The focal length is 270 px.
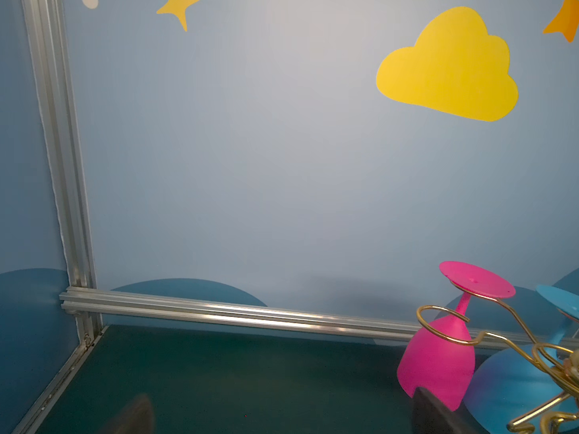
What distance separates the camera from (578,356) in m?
0.208

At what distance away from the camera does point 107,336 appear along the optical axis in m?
0.481

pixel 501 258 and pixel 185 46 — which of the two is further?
pixel 501 258

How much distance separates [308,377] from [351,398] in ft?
0.272

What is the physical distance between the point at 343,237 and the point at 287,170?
17.0 cm

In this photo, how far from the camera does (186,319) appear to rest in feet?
1.646

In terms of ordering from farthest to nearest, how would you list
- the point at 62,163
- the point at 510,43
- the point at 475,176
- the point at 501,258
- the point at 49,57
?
the point at 501,258, the point at 475,176, the point at 510,43, the point at 62,163, the point at 49,57

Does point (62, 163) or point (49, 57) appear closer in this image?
point (49, 57)

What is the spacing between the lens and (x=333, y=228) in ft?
1.745

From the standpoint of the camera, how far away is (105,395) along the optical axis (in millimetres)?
383

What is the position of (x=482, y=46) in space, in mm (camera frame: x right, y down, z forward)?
(300, -243, 465)

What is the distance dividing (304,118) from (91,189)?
0.383 metres

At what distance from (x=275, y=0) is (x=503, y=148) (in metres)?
0.455

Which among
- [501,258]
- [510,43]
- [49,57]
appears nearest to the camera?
[49,57]

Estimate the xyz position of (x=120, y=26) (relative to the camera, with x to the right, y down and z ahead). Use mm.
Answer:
(-237, -245, 399)

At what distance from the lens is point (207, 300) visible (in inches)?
20.76

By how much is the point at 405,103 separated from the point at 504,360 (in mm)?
375

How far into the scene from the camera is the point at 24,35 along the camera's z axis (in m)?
0.372

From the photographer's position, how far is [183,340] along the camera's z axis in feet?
1.665

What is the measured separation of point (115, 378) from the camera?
41.0 centimetres

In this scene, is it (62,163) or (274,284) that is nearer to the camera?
(62,163)

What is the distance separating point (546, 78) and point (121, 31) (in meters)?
0.667

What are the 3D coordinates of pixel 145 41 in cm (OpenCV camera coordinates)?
(-20.7, -23.1, 40.7)
